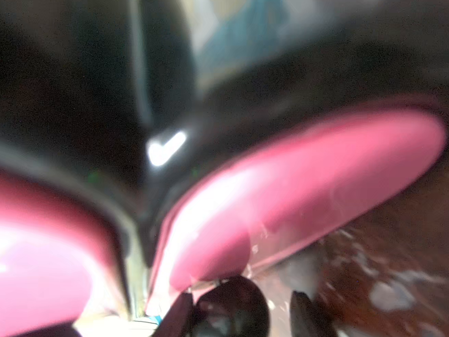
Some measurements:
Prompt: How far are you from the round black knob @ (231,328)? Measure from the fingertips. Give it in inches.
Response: 0.6

